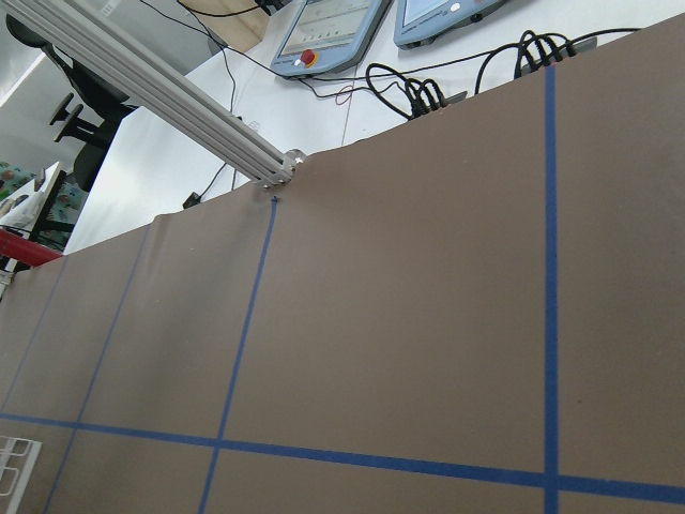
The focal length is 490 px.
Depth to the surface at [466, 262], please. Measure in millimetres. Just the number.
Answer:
482
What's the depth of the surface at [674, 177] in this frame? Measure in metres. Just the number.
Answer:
0.391
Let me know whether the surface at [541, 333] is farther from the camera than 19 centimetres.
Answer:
Yes.
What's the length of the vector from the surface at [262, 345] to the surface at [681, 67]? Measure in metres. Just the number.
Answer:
0.521
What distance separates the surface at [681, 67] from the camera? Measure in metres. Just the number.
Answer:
0.424
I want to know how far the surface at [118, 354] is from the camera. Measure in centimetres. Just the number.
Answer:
86.1
